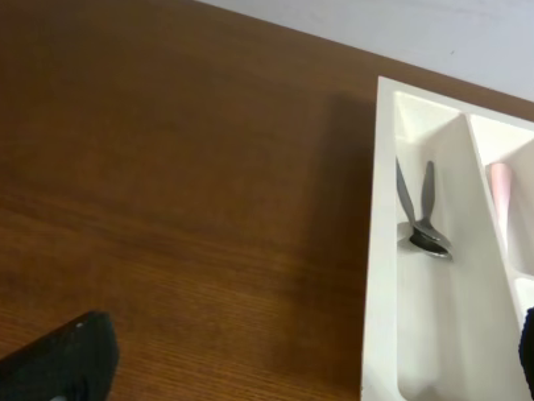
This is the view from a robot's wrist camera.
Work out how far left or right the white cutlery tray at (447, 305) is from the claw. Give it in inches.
right by 3.5 inches
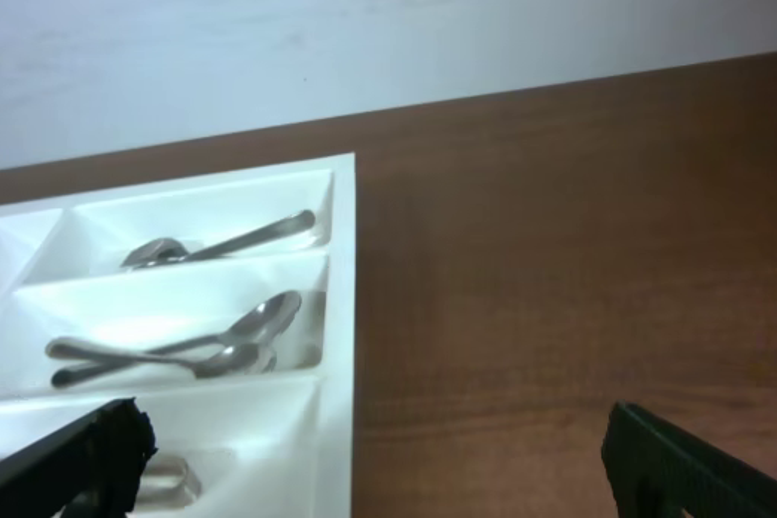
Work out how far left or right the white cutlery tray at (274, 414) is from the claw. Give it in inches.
left by 2.2 inches
